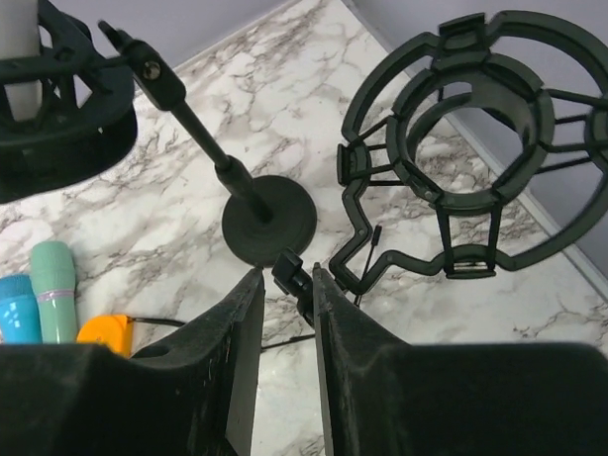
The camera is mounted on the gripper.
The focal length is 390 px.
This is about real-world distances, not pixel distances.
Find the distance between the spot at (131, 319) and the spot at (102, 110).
34 centimeters
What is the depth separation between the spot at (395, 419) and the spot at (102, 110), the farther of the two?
12 centimeters
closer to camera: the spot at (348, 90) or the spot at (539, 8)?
the spot at (539, 8)
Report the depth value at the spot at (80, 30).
16 centimeters
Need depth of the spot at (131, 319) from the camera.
43 centimeters
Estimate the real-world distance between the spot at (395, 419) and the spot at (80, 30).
19 centimeters
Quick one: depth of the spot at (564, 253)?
40 centimeters
